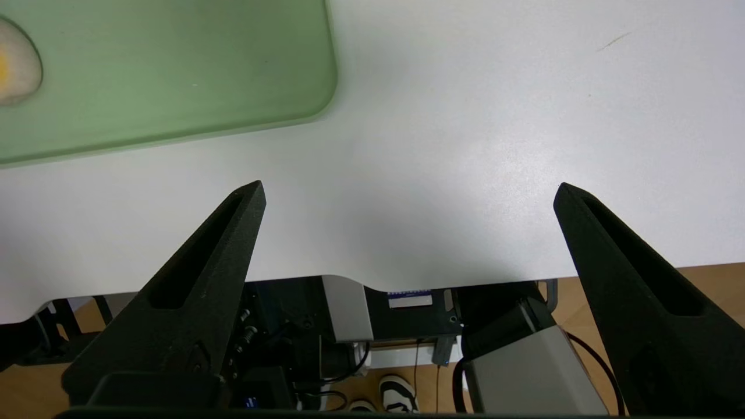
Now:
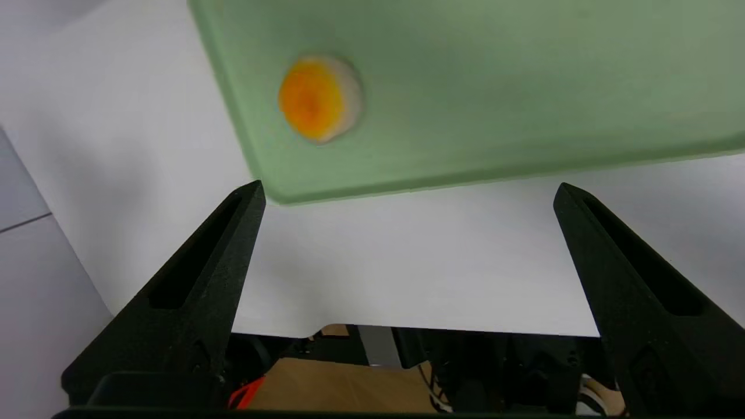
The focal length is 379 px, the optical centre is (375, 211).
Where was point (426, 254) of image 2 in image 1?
[127, 214]
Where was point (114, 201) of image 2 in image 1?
out of view
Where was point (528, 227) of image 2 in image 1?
[202, 184]
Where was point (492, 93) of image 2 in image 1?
[153, 66]
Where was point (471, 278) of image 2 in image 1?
[167, 234]
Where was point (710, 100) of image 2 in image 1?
[295, 80]
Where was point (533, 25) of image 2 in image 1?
[174, 12]
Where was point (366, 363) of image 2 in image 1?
hidden
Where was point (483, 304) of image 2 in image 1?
hidden
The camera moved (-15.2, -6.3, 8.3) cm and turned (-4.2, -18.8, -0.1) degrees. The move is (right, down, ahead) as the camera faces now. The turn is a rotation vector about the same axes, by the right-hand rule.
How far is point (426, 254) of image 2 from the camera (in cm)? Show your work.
Match in image 1: (127, 214)
Lens distortion: small
With the camera's turn undone = (127, 214) rotated by (4.2, 18.8, 0.1) degrees = (277, 187)
Parallax in x = 277 - 426 = -149 px
Pixels from centre = 277 - 375 = -98 px
Depth = (focal length · move right - pixels from centre · move ahead) / parallax = (379 · (-15.2) - (-98) · 8.3) / (-149) = (-5760.8 - (-813.4)) / (-149) = -4947.4 / (-149) = 33.2 cm
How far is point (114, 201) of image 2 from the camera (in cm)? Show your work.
Match in image 1: out of view, so can't triangulate
Estimated depth ≈ 48.7 cm
